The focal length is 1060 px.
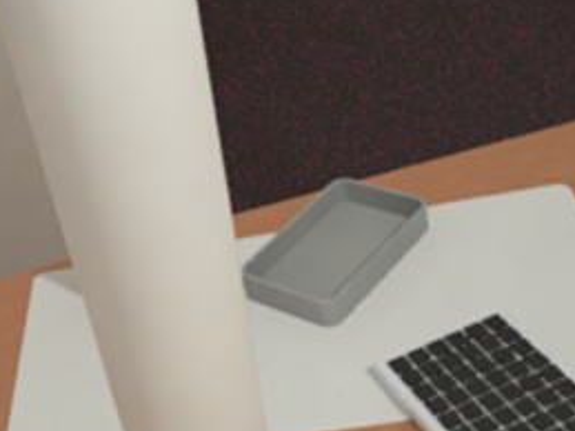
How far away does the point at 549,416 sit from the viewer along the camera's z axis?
2.820ft

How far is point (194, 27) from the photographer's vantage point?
0.363 m

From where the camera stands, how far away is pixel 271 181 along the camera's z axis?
2.861 metres

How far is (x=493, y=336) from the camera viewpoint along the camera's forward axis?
3.085ft

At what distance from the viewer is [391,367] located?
0.926 meters

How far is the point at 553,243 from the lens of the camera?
3.473ft

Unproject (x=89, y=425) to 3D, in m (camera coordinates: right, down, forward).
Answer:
(-0.177, 0.189, 0.940)

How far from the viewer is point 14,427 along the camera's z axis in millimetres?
951

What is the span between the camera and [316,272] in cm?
106.9

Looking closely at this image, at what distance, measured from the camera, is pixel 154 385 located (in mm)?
445
